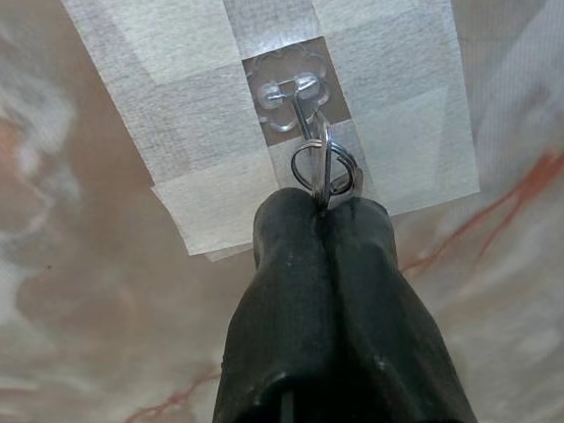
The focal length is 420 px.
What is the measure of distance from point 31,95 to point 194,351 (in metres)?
0.105

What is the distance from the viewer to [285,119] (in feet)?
0.357

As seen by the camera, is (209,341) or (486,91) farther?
(209,341)

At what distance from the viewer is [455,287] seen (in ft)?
0.550

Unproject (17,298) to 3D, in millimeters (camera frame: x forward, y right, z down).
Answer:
(129, -82, 27)

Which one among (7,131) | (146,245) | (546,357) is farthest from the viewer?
(546,357)

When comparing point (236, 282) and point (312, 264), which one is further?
point (236, 282)

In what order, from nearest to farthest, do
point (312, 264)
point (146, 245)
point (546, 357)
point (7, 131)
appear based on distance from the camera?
1. point (312, 264)
2. point (7, 131)
3. point (146, 245)
4. point (546, 357)

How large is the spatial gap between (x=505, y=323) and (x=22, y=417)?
20.9 centimetres

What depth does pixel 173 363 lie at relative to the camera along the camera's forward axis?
0.161 m

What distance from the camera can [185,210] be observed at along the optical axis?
12.0 centimetres

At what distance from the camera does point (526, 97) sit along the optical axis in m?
0.120

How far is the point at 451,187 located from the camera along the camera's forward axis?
5.26 inches

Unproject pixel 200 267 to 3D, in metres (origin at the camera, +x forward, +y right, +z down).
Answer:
(0.135, -0.027, 0.018)

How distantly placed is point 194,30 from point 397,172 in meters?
0.070

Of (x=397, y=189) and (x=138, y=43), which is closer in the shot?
(x=138, y=43)

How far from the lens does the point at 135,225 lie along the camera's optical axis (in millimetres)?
121

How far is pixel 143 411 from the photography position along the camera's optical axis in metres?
0.175

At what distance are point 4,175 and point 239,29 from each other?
0.232 ft

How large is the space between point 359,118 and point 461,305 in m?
0.106

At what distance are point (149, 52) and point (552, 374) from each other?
265mm

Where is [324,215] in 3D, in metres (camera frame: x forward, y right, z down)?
(0.109, 0.011, 0.001)

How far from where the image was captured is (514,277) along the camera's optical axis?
0.172 meters
